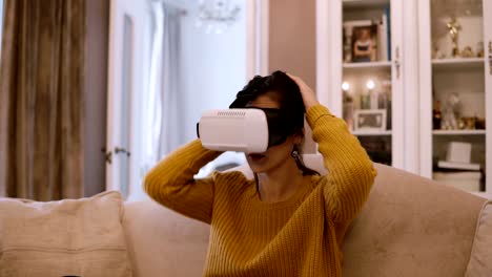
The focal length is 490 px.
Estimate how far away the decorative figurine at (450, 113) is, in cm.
261.3
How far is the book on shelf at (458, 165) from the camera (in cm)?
256.6
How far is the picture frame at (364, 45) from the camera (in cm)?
272.7
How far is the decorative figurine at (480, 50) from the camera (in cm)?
256.2
